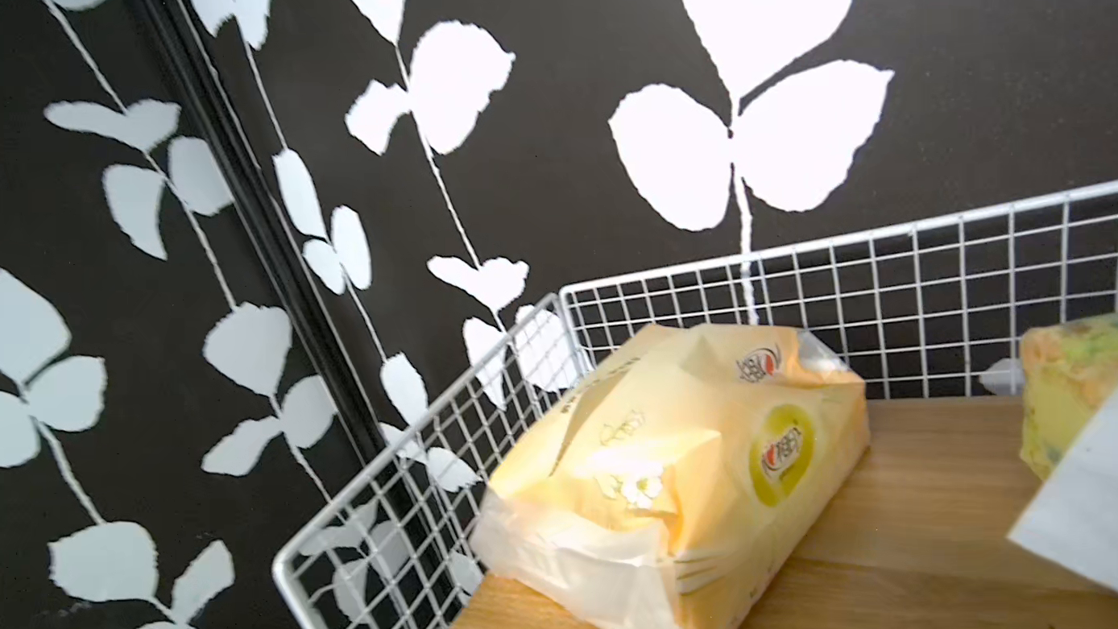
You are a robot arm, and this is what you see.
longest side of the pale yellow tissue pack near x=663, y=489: 12 cm.
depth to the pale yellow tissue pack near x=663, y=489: 16 cm.
